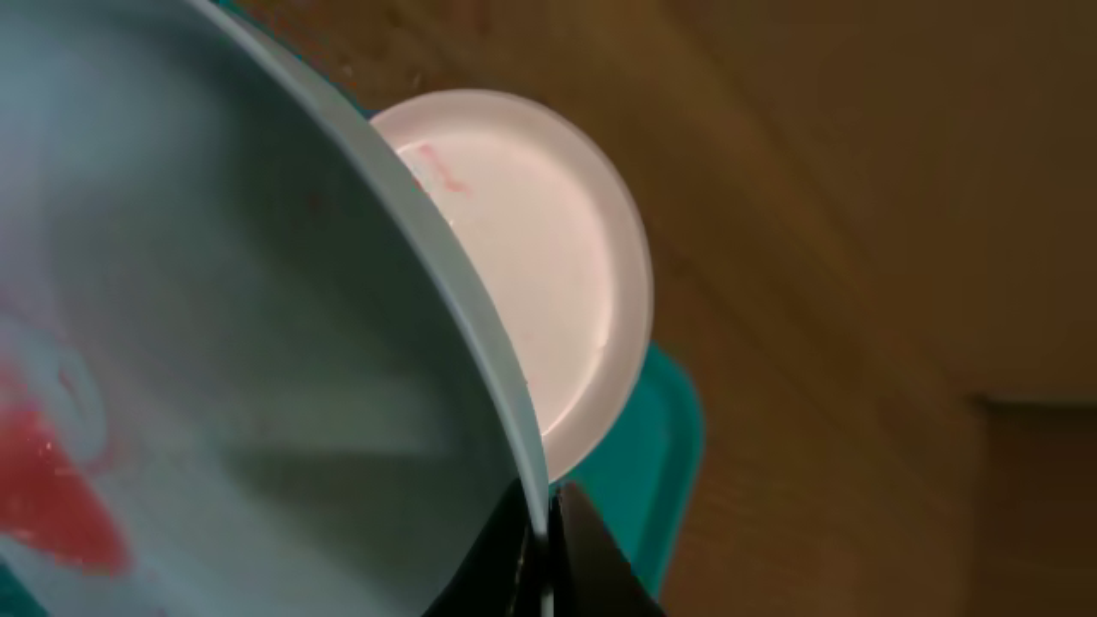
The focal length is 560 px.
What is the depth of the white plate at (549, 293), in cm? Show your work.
Physical size ≈ 16.4 cm
Opposite edges: (465, 89), (624, 406)
Size in the image = sqrt((624 - 465)^2 + (406 - 89)^2) = 355 px
Distance = focal length * physical size / size in the image = 560 * 16.4 / 355 = 25.9 cm
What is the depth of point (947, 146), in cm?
42.1
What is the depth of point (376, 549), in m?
0.127
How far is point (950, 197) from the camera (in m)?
0.461
